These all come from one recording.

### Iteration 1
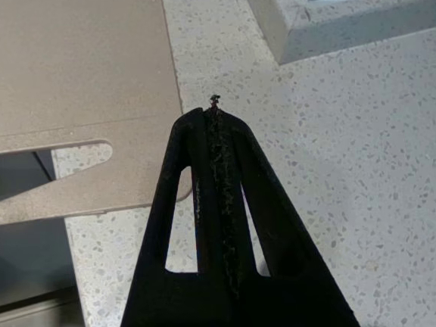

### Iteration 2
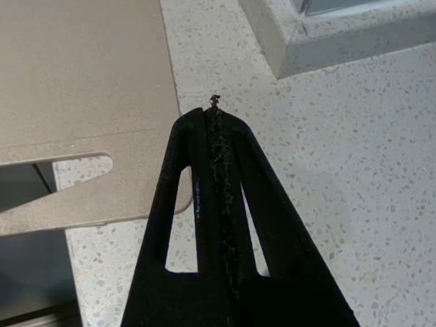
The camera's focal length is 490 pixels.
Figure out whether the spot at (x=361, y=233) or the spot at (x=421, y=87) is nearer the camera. spot at (x=361, y=233)
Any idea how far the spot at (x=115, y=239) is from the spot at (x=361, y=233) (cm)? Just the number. 15.2
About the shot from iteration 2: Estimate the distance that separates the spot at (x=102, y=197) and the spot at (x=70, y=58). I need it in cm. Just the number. 11.2
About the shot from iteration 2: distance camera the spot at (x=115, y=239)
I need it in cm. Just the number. 30.4
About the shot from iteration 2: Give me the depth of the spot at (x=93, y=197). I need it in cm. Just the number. 30.9
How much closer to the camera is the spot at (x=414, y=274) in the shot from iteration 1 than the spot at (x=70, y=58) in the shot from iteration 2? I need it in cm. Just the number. 5.0
